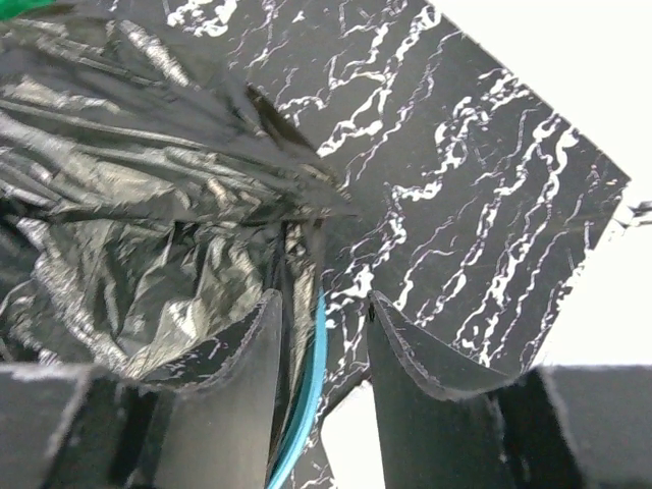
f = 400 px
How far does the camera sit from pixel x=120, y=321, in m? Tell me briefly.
Seen from the camera, pixel x=120, y=321 lies at a depth of 0.183 m.
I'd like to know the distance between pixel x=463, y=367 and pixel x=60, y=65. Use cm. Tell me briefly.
From pixel x=463, y=367 to pixel x=60, y=65 it is 19.7 cm.
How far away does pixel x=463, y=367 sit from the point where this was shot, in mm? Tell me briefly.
Measured from the camera, pixel x=463, y=367 is 79 mm away.
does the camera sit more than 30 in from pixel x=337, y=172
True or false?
false
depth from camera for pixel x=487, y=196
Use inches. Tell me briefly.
Pixel x=487, y=196 is at a depth of 20.7 in.
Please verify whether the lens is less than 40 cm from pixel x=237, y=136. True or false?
true
